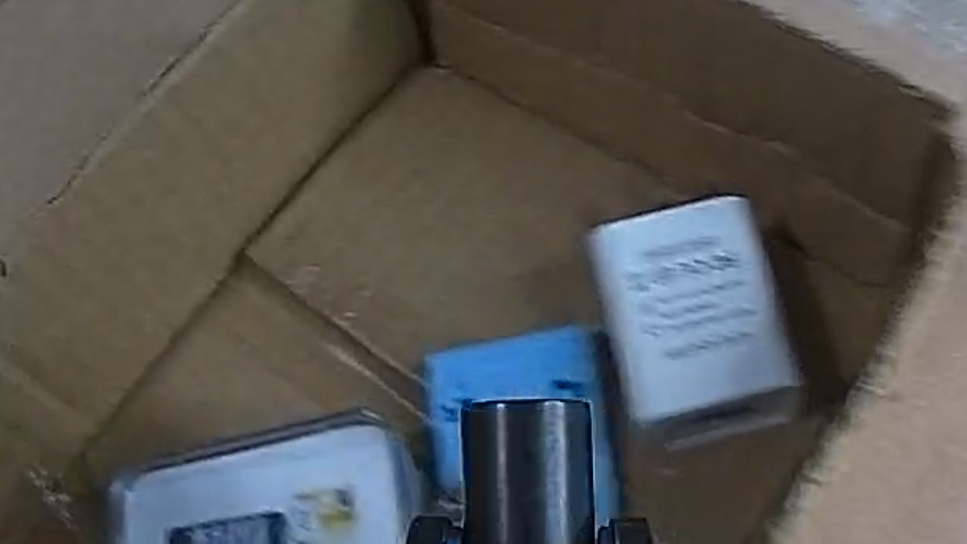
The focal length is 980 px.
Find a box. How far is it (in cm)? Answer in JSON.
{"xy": [701, 349], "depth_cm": 19.6}
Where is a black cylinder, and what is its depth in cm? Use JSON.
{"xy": [526, 456], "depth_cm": 11.7}
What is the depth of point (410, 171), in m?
0.262
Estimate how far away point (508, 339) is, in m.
0.220
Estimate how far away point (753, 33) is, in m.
0.192
